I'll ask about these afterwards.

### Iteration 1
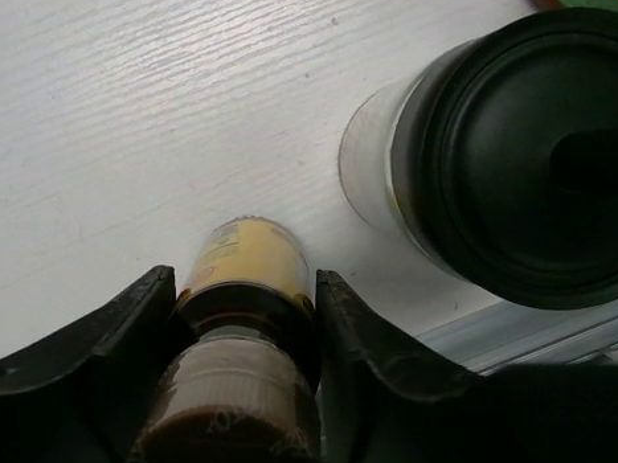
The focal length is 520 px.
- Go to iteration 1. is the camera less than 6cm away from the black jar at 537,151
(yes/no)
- no

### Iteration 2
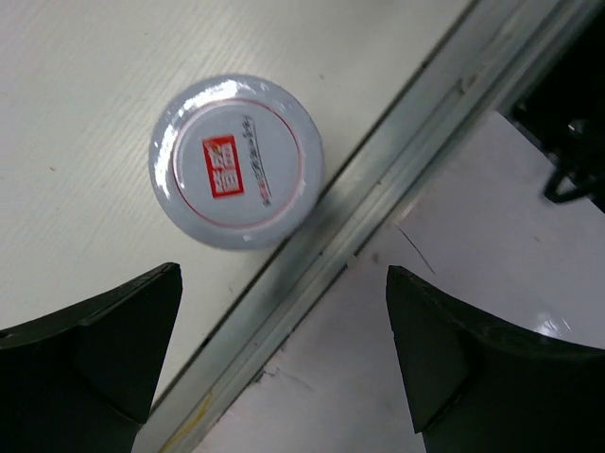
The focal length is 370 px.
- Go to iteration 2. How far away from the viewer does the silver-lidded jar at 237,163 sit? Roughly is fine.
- Roughly 13cm.
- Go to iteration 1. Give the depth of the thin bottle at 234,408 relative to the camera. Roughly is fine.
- Around 7cm.
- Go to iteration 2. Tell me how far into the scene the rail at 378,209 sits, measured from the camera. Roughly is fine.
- 23cm from the camera.
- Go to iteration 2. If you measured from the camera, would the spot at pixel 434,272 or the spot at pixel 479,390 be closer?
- The spot at pixel 479,390, by the look of it.
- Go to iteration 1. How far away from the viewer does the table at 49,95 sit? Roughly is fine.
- I'd estimate 20cm.
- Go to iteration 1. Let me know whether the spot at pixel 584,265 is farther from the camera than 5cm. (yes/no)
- yes
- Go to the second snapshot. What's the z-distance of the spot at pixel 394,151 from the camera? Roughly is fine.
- Estimated at 22cm.
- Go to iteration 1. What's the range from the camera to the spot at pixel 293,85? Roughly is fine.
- Estimated at 21cm.
